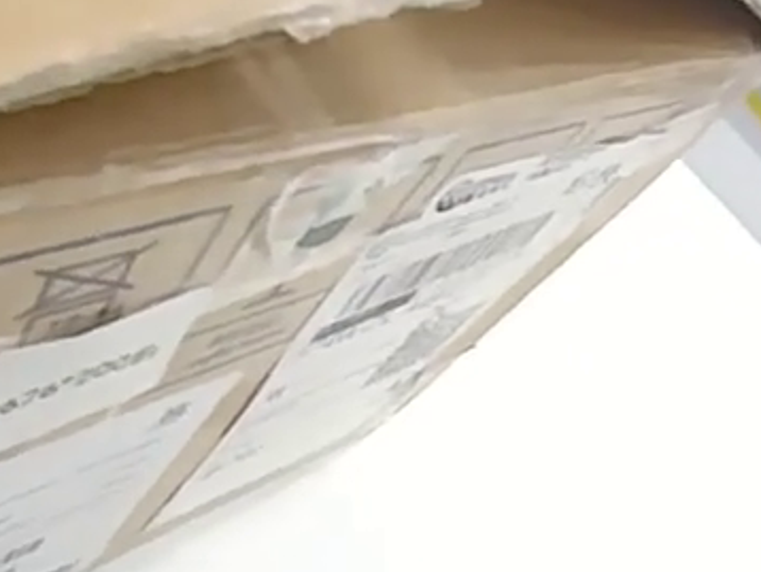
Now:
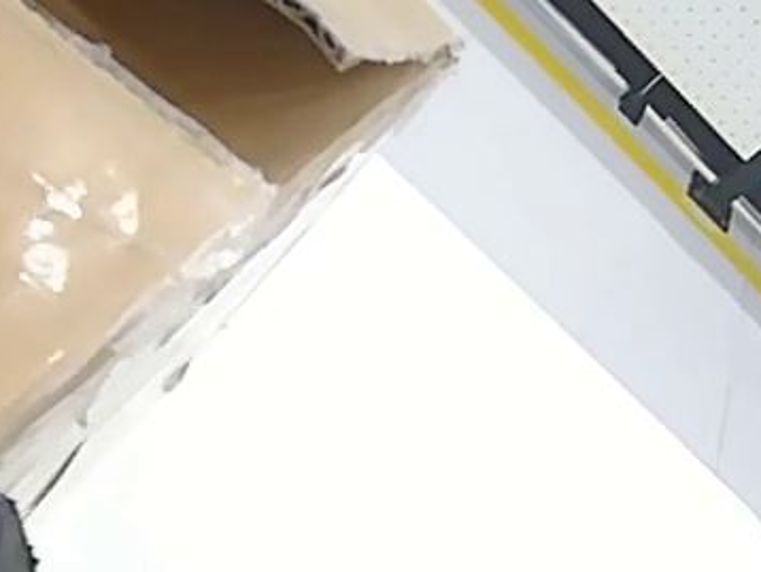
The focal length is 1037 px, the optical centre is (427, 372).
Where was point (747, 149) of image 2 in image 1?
out of view
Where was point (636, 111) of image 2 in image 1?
out of view
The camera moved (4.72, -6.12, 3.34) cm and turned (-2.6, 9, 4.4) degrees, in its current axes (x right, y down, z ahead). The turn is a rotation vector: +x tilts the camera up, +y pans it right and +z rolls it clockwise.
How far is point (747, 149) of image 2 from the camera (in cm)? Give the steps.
Match in image 1: out of view, so can't triangulate
Depth ≈ 241.9 cm
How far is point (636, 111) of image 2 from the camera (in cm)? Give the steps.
Match in image 1: out of view, so can't triangulate
Depth ≈ 236.6 cm
